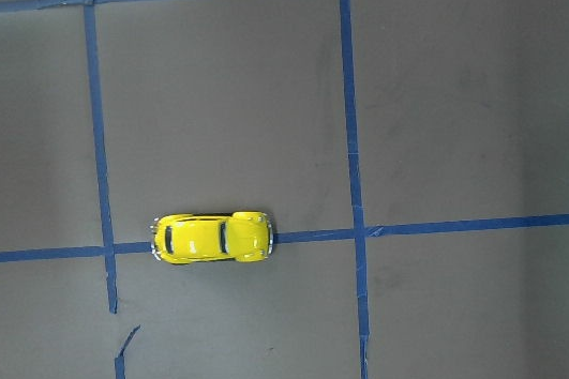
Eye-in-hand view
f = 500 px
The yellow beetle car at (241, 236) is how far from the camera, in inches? Around 18in.
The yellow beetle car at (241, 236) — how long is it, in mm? Around 115mm.
